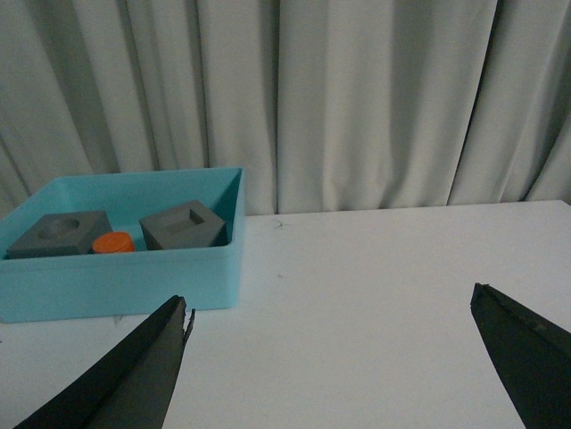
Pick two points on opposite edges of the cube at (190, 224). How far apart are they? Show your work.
Real size ~ 11.0 cm
Edge pixels: (142, 229), (223, 221)
Apparent size = sqrt((223 - 142)**2 + (229 - 221)**2) = 81 px
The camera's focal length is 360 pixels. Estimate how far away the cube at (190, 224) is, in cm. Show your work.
Depth = focal length * real size / apparent size = 360 * 11.0 / 81 = 48.9 cm
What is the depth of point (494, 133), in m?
0.59
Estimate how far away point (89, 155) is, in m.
0.60
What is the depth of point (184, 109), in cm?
54.3
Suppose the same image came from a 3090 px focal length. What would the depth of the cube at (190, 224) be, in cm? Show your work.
Depth = focal length * real size / apparent size = 3090 * 11.0 / 81 = 419.6 cm
